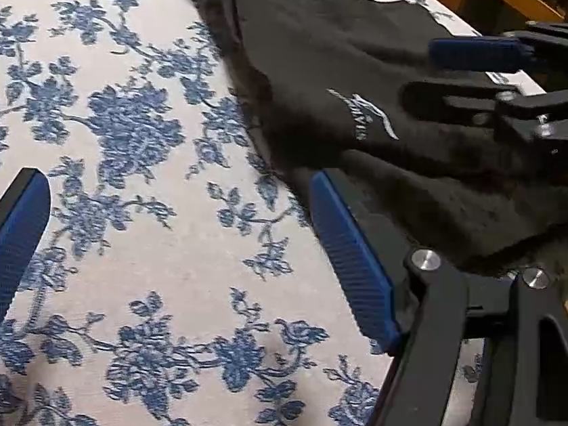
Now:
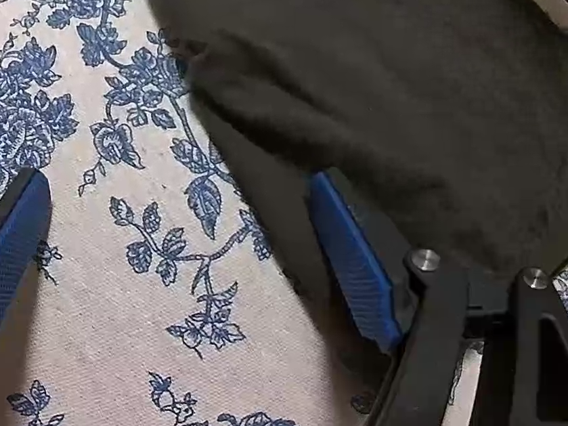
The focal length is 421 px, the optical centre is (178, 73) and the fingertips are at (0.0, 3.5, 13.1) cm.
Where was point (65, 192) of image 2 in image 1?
[175, 177]
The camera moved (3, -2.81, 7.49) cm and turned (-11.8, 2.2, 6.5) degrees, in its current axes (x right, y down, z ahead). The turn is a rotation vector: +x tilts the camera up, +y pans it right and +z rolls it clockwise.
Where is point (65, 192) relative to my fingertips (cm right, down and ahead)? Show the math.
Match in image 1: (175, 177)
Lens distortion: small
Corrected for the turn = (175, 177) rotated by (11.8, -2.2, -6.5) degrees = (166, 89)
Disparity in y = 89 − 192 = -103 px
Pixels from centre = 89 − 73 = 16 px
Depth = (focal length × move down − pixels from centre × move ahead) / disparity = (421 × (-2.81) − 16 × 7.49) / (-103) = (-1183.01 − 119.84) / (-103) = -1302.85 / (-103) = 12.6 cm
Right of the camera ≈ -3.6 cm
Down from the camera ≈ 3.8 cm
Offset = (right, down, depth) − fingertips = (-3.6, 3.8, 12.6) − (0.0, 3.5, 13.1) = (-3.6, 0.3, -0.5) cm
Between the fingers? maybe
